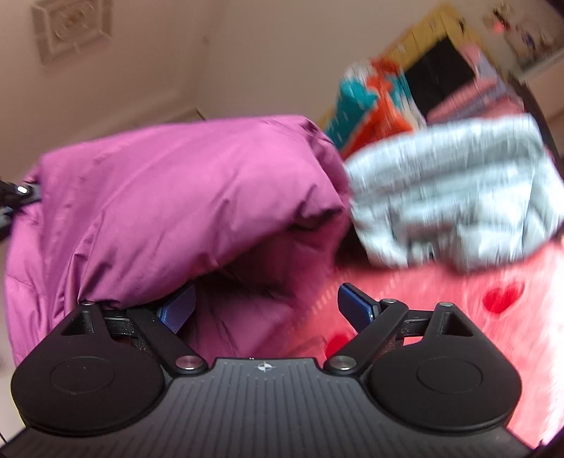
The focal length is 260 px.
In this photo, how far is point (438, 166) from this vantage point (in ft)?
1.04

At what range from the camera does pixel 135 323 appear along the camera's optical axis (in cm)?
7.3

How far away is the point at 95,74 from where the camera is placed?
142.6 centimetres

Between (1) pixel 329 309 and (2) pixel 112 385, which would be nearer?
(2) pixel 112 385

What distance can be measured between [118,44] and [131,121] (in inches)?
40.33

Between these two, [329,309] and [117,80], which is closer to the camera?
[329,309]

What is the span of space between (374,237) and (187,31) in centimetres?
239.7

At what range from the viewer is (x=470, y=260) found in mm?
241

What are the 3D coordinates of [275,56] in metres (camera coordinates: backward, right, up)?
(-1.697, -0.018, 1.352)

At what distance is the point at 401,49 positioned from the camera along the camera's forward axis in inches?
39.98

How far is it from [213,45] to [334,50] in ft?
4.08

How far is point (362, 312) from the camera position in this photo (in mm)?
102

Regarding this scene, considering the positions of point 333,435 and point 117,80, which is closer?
point 333,435

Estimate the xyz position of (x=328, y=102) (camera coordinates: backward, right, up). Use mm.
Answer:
(-1715, 362, 937)

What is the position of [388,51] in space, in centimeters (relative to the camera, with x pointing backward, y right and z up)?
(-107.0, 59.5, 96.8)

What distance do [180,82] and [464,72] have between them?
2.61 m

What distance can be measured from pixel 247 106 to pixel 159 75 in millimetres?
951

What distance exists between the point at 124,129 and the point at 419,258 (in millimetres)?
2932

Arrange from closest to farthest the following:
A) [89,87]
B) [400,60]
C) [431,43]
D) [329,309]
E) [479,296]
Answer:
[479,296], [329,309], [431,43], [400,60], [89,87]

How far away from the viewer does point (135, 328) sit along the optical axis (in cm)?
7.4

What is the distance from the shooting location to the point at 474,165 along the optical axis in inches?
10.87

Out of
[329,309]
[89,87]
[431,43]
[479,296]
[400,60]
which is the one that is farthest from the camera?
[89,87]

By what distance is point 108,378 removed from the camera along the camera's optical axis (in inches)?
1.74
